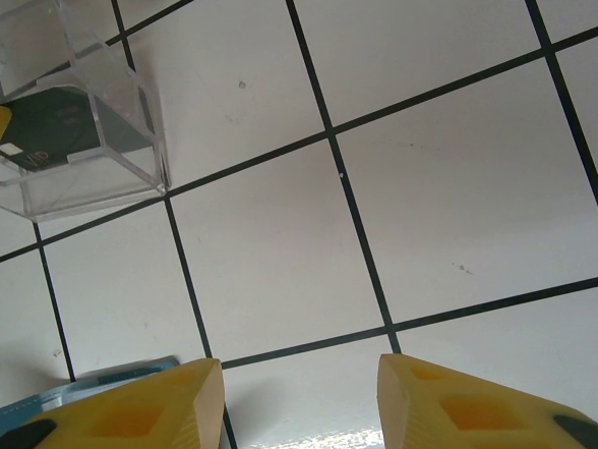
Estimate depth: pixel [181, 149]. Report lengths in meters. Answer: 0.225m
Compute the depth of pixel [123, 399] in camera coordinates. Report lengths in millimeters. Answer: 70mm
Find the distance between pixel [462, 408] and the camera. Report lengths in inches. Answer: 2.7in
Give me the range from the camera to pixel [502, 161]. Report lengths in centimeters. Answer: 17.9cm
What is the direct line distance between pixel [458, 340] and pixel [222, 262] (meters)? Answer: 0.124m
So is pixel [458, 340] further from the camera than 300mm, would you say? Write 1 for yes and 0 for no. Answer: 0
